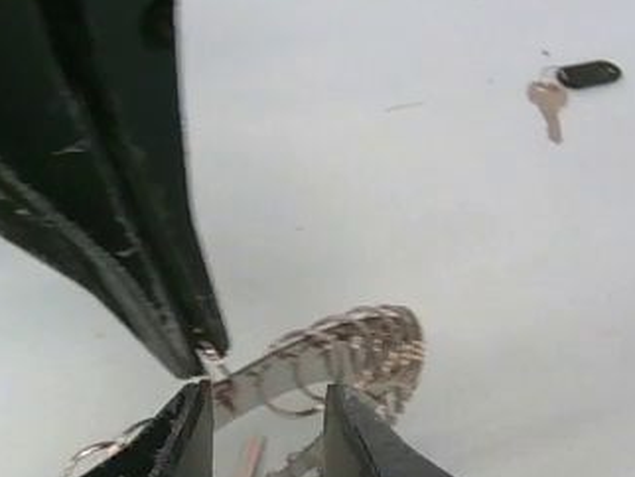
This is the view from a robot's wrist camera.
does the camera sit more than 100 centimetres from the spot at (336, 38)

nope

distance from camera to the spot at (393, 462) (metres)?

Depth: 0.10 metres.

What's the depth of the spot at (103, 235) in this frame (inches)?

That's 5 inches.

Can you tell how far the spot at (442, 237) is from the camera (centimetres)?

Roughly 44 centimetres.

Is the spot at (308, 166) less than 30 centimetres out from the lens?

nope

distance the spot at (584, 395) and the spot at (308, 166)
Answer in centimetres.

Just about 20 centimetres.

